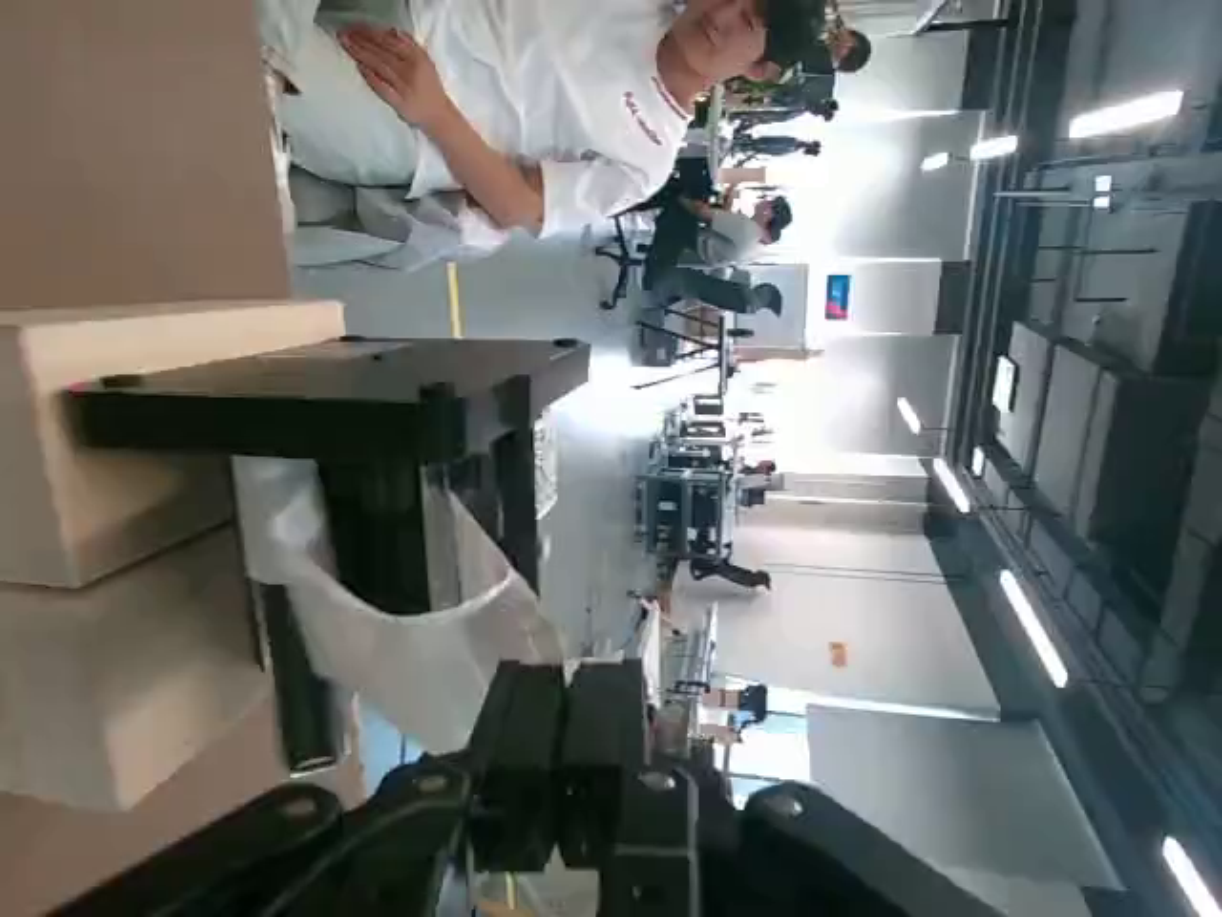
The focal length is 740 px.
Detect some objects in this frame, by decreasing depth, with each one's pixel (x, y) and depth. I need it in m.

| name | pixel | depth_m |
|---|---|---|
| wall-mounted screen | [839, 287] | 6.193 |
| black office chair | [623, 255] | 4.699 |
| black office chair | [676, 283] | 4.639 |
| beige foam block | [109, 686] | 0.291 |
| beige foam block | [73, 514] | 0.271 |
| black plastic stand | [375, 417] | 0.241 |

